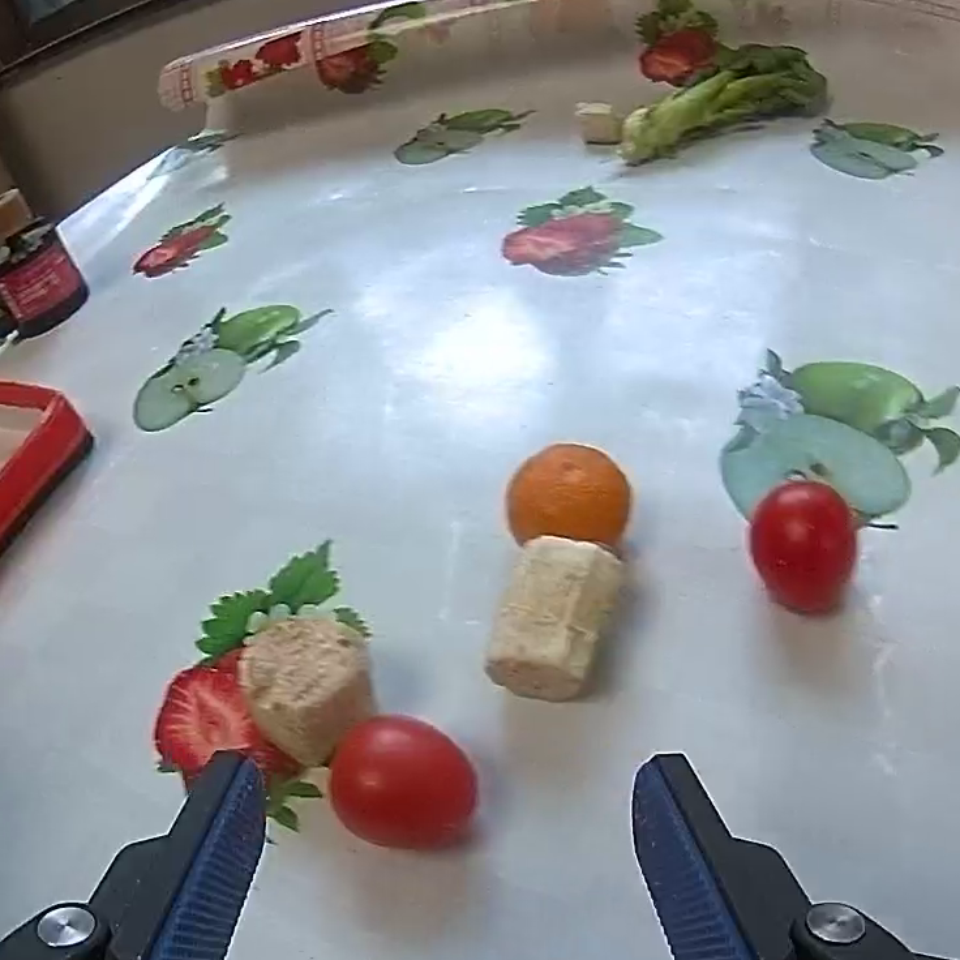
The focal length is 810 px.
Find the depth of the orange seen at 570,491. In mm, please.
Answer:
roughly 211 mm
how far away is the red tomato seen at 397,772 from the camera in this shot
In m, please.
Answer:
roughly 0.173 m
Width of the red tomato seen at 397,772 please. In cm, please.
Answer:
roughly 3.3 cm
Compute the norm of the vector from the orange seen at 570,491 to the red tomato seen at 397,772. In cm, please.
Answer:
roughly 8.8 cm
